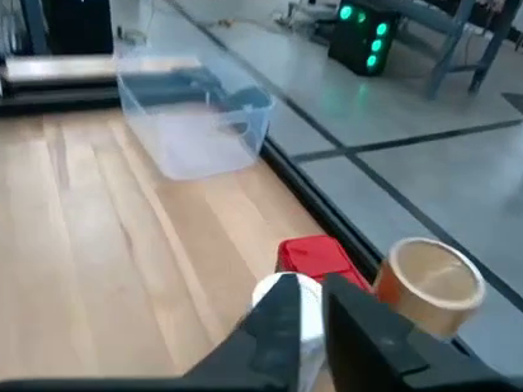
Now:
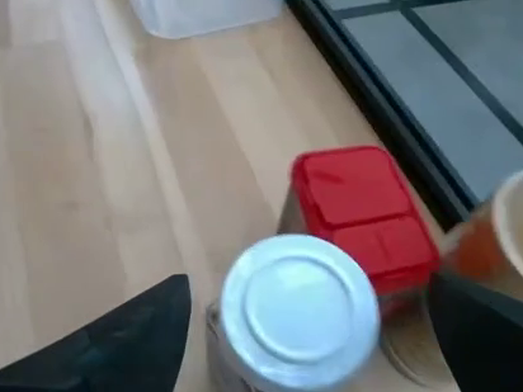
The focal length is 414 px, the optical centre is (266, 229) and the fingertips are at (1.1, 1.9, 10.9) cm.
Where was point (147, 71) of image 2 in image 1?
[167, 202]
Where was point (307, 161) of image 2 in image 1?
[287, 243]
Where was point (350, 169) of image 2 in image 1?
[313, 247]
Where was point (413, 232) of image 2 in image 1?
[352, 280]
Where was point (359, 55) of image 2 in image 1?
[312, 185]
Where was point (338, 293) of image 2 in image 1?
[313, 299]
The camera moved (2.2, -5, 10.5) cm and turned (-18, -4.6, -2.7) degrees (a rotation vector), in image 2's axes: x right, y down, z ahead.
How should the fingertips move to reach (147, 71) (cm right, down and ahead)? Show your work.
In image 1: (167, 202)
Lens distortion: small
With the camera's turn undone = (167, 202) rotated by (18, 4.6, 2.7) degrees = (200, 61)
Disparity in x = 200 - 147 = 53 px
Pixels from centre = 200 - 266 = -66 px
Depth = (focal length * move right - pixels from centre * move ahead) / disparity = (414 * 2.2 - (-66) * 10.5) / 53 = (910.8 - (-693)) / 53 = 1603.8 / 53 = 30.3 cm
Right of the camera = (x - centre x) * depth / focal length = (147 - 266) * 30.3 / 414 = -8.7 cm
Down from the camera = (y - centre y) * depth / focal length = (71 - 229) * 30.3 / 414 = -11.6 cm
From the fingertips = (right, down, depth) - fingertips = (-8.7, -11.6, 30.3) - (1.1, 1.9, 10.9) = (-9.8, -13.5, 19.4) cm
Between the fingers? no
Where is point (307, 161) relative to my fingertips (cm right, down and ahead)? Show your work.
In image 1: (287, 243)
Lens distortion: small
With the camera's turn undone = (287, 243) rotated by (18, 4.6, 2.7) degrees = (325, 111)
Disparity in y = 111 - 161 = -50 px
Pixels from centre = 111 - 229 = -118 px
Depth = (focal length * move down - pixels from centre * move ahead) / disparity = (414 * (-5) - (-118) * 10.5) / (-50) = (-2070 - (-1239)) / (-50) = -831 / (-50) = 16.6 cm
Right of the camera = (x - centre x) * depth / focal length = (307 - 266) * 16.6 / 414 = 1.6 cm
Down from the camera = (y - centre y) * depth / focal length = (161 - 229) * 16.6 / 414 = -2.7 cm
From the fingertips = (right, down, depth) - fingertips = (1.6, -2.7, 16.6) - (1.1, 1.9, 10.9) = (0.5, -4.6, 5.7) cm
Between the fingers? no
